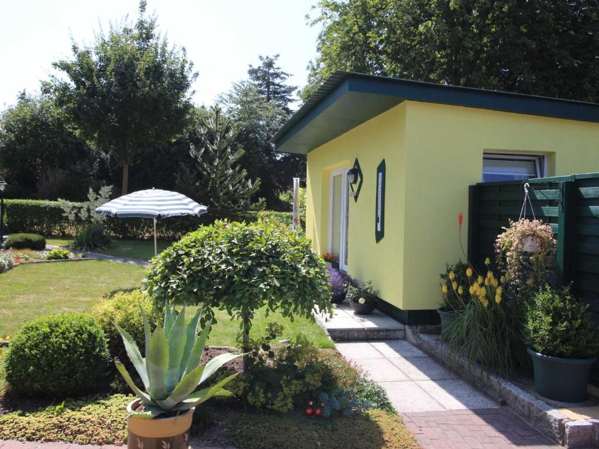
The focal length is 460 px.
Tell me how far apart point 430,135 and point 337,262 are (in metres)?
4.46

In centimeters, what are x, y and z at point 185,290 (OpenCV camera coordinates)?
(-97, 56, 388)

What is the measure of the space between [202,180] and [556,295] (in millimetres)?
16473

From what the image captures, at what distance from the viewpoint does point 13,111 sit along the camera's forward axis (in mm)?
26031

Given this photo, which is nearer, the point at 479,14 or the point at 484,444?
the point at 484,444

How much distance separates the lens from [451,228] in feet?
20.7

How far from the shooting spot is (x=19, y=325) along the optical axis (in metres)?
6.32

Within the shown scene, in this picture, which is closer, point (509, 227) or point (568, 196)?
point (568, 196)

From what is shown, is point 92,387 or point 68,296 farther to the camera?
point 68,296

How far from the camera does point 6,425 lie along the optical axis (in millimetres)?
3432

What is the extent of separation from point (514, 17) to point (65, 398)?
17.0 m

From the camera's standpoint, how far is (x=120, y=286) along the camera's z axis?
373 inches

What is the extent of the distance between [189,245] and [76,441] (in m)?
1.76

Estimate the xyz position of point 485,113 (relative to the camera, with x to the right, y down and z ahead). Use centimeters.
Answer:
(258, -154, 633)

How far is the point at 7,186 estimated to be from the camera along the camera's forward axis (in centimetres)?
2450

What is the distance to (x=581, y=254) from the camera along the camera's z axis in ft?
14.4

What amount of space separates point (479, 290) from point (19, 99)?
4231cm

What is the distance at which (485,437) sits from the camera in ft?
11.7

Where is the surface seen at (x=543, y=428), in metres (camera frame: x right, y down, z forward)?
(1.95, 1.64, 3.65)

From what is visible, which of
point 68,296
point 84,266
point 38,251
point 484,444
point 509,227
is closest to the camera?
point 484,444

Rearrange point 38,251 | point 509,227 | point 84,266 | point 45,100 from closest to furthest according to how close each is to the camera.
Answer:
1. point 509,227
2. point 84,266
3. point 38,251
4. point 45,100

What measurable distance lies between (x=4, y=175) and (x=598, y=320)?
2940cm

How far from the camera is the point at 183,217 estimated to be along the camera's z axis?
18031 mm
